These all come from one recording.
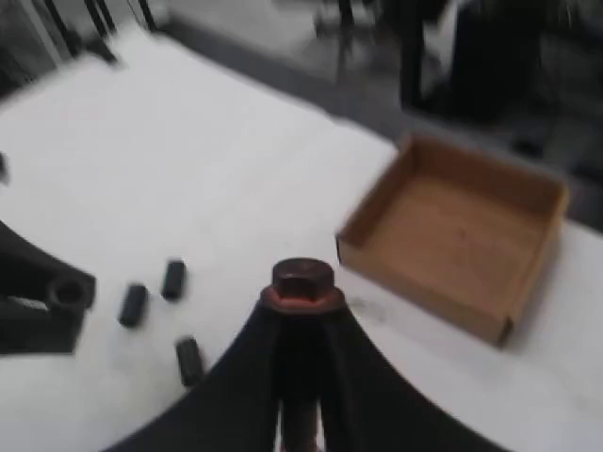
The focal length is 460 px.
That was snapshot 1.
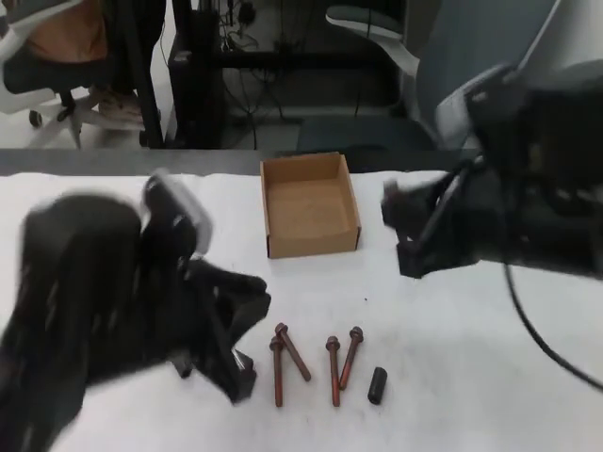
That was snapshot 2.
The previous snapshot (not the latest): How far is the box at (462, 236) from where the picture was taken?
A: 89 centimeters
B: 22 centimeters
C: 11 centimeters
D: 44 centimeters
D
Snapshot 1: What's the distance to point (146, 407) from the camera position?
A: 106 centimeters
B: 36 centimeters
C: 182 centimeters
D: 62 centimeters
B
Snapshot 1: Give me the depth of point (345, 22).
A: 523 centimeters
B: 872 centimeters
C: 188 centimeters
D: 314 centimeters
C
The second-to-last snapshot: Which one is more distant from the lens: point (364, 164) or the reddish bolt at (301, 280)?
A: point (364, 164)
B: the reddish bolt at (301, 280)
A
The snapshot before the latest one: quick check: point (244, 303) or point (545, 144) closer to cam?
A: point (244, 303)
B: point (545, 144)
A
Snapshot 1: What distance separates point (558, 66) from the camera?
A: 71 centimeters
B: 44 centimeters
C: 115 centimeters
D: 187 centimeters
D
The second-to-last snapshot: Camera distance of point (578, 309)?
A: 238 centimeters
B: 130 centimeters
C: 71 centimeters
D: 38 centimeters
D
